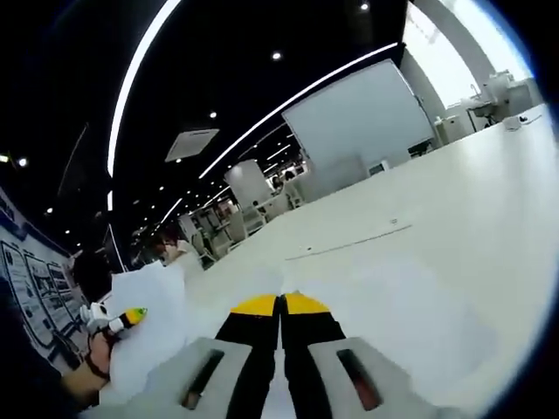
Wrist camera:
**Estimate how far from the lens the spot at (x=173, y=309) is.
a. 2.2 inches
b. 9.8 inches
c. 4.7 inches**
b. 9.8 inches

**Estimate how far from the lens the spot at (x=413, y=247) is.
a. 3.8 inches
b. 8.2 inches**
b. 8.2 inches

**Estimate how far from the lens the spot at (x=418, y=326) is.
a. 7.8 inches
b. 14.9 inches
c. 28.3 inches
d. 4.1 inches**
d. 4.1 inches

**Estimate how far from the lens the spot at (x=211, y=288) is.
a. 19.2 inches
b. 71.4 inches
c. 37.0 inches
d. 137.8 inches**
a. 19.2 inches

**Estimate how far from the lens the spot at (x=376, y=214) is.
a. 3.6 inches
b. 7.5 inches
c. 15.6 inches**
c. 15.6 inches

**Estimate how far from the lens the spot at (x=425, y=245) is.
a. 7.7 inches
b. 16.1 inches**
a. 7.7 inches

